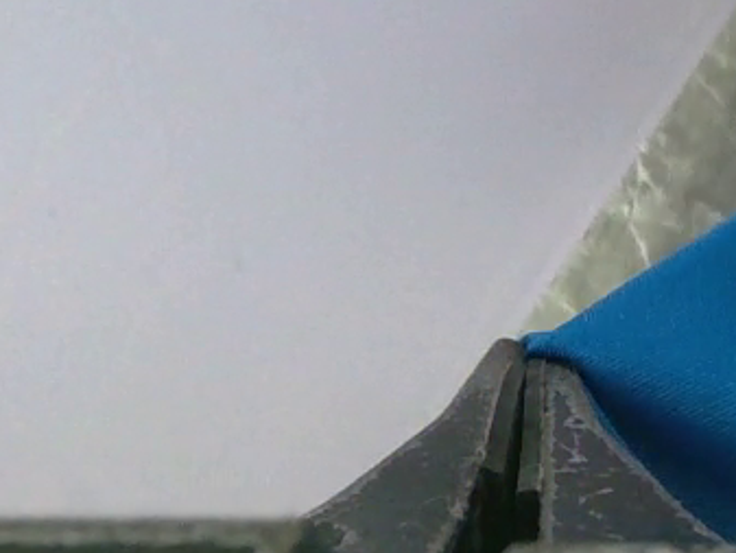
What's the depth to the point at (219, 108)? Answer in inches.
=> 17.8in from the camera.
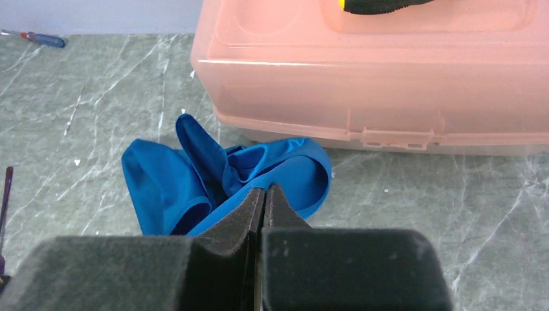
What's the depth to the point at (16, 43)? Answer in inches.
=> 23.6in from the camera.
